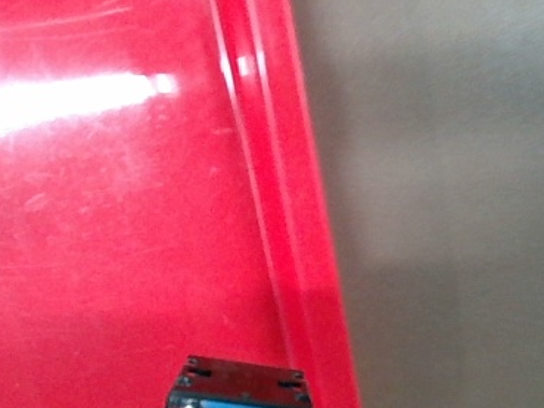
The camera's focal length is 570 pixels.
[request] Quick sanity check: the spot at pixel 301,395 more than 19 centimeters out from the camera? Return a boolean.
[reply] false
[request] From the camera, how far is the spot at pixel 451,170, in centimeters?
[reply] 22.4 centimeters or so.
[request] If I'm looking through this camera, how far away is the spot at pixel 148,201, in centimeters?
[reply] That's 22.5 centimeters.
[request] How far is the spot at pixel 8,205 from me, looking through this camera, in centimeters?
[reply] Depth: 22.5 centimeters.
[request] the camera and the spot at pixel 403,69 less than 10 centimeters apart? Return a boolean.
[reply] false
